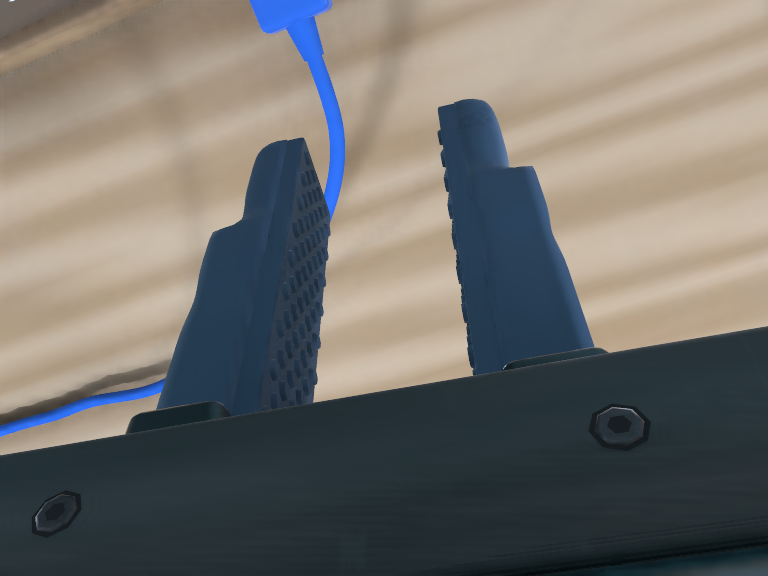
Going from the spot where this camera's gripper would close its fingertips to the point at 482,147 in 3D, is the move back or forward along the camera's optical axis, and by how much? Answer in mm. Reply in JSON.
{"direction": "back", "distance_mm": 25}

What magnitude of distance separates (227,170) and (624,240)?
130 mm

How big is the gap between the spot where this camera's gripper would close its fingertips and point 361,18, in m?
0.087

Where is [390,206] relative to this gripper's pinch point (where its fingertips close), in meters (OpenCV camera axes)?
(0.003, -0.001, 0.085)

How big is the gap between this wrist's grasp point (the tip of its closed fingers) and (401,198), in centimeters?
8.5

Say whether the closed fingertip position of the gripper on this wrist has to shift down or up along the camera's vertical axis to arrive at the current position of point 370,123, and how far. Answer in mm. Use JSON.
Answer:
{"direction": "up", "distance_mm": 26}

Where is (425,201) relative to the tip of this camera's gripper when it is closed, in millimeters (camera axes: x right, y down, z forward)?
(14, -2, 84)

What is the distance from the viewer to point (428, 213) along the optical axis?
0.774 ft

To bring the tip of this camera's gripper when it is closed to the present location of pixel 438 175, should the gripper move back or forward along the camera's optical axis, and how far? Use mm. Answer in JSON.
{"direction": "forward", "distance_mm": 81}

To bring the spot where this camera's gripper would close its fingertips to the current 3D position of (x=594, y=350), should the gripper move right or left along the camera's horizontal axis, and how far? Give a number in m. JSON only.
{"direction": "right", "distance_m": 0.024}

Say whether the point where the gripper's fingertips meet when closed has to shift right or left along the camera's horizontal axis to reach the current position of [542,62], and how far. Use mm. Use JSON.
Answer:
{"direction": "right", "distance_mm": 48}

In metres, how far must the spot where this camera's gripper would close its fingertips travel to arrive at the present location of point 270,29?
0.052

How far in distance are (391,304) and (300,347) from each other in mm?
136

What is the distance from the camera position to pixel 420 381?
256mm

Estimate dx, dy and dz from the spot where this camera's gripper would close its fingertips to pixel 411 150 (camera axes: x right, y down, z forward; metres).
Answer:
(0.009, -0.018, 0.079)

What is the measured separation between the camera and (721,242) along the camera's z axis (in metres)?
0.232

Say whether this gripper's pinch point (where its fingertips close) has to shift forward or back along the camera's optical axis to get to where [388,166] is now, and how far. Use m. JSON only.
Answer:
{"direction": "forward", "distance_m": 0.081}

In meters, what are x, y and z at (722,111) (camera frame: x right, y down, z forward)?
(0.102, -0.053, 0.219)

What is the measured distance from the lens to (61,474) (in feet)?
0.230

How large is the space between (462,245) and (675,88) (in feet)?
0.478
